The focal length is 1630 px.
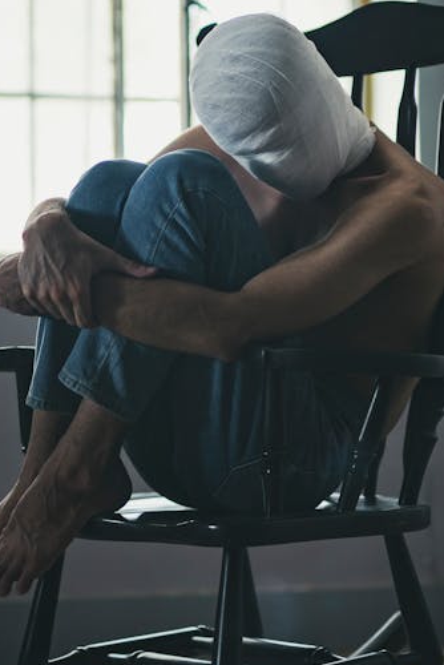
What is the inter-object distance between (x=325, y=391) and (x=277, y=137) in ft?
1.15

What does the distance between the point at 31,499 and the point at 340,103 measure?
673mm

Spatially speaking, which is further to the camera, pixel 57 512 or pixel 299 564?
pixel 299 564

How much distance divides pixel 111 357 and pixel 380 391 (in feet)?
1.26

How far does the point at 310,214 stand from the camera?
237 cm

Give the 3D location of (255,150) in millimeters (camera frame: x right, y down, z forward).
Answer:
(45, -242, 2173)

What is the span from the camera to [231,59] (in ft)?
7.01

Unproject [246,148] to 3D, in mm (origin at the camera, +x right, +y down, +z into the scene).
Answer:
(33, -246, 2173)

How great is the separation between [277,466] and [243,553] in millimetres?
172

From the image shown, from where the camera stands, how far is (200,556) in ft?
12.1

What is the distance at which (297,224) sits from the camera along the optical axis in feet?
7.85

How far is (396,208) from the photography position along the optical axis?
2.13m

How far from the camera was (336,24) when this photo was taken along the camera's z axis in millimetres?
2589

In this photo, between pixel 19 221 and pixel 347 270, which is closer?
pixel 347 270

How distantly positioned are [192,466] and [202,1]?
200 centimetres

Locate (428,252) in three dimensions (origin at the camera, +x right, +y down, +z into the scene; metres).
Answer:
(0.27, -0.11, 2.16)

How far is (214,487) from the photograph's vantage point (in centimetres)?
208

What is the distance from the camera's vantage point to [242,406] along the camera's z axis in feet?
6.78

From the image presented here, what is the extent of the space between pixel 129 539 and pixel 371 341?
0.44m

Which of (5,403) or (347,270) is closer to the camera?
(347,270)

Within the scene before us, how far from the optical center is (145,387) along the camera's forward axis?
2.04m
